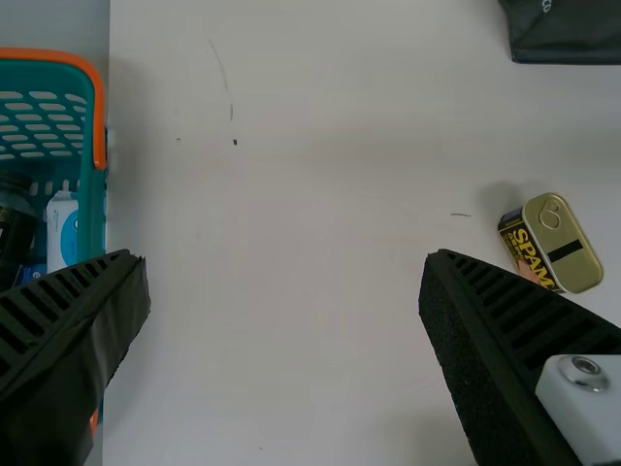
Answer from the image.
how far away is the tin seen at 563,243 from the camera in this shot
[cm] Relative to the camera, the tin seen at 563,243 sits at a depth of 36.8 centimeters.
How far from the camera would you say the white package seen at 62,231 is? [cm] The range from the camera to the white package seen at 62,231 is 44.0 centimeters.
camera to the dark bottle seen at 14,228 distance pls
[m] In camera coordinates, the dark bottle seen at 14,228 has a depth of 0.430 meters.
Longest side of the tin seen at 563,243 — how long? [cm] At its longest, the tin seen at 563,243 measures roughly 9.8 centimeters.
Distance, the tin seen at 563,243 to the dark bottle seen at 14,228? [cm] The vector from the tin seen at 563,243 to the dark bottle seen at 14,228 has a length of 59.2 centimeters.
